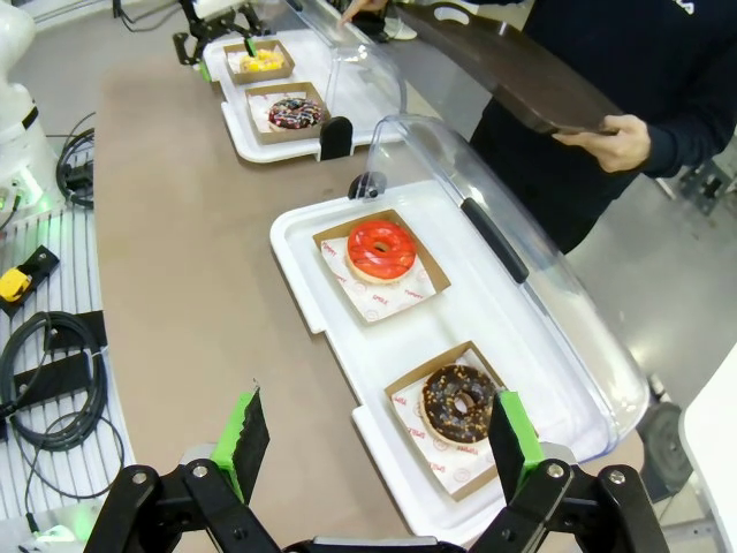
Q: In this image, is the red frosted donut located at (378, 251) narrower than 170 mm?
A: yes
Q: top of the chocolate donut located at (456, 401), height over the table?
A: It reaches 41 mm.
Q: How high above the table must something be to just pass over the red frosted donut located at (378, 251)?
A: It reaches 44 mm.
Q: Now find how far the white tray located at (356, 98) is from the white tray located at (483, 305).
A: approx 363 mm
